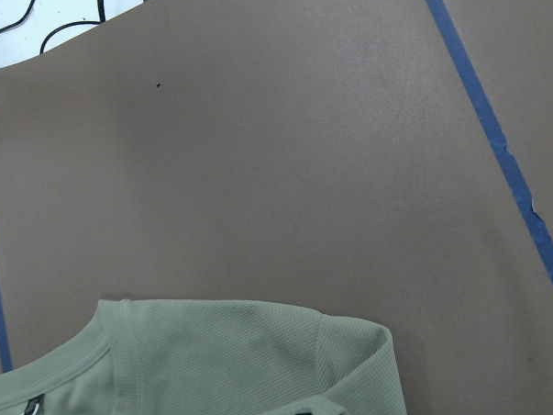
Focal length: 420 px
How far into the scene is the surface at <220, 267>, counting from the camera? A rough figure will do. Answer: From the look of it, the surface at <220, 267> is 31 centimetres from the camera.
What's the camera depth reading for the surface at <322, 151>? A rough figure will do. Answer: The camera is separated from the surface at <322, 151> by 31 centimetres.
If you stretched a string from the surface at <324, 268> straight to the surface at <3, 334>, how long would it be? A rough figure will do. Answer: In the real scene, the surface at <324, 268> and the surface at <3, 334> are separated by 27 centimetres, point to point.
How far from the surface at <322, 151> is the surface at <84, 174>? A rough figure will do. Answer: The straight-line distance between the surface at <84, 174> and the surface at <322, 151> is 20 centimetres.
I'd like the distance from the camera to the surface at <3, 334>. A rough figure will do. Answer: The surface at <3, 334> appears at a camera distance of 35 centimetres.
